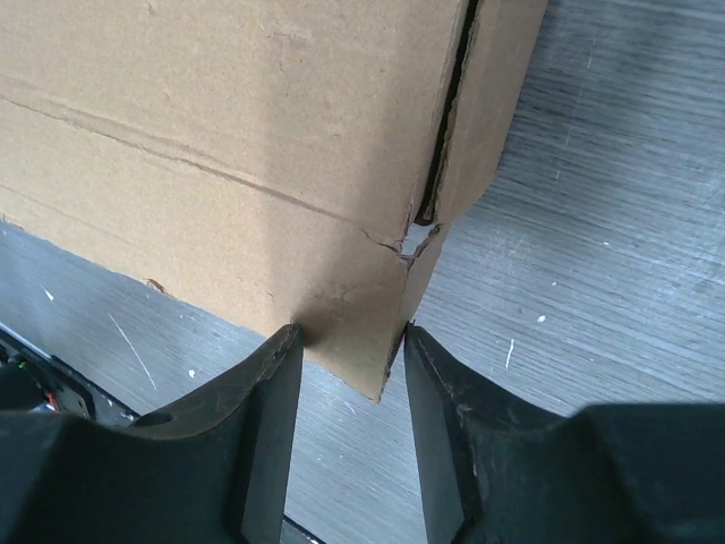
Is the gripper more to the left than the box at pixel [242, 155] is? No.
What distance along the pointing axis separates the jaws from the box at pixel [242, 155] in centimeters? Leave out the unit. 1.9
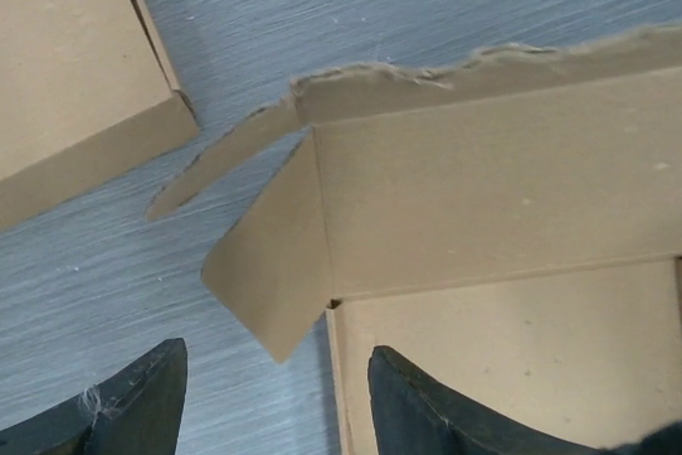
Is the gripper more to the left than the box at pixel [25, 95] is? No.
What distance along the pointing axis separates the jaws from the box at pixel [25, 95] in centimeters? Leave out the unit. 21.4
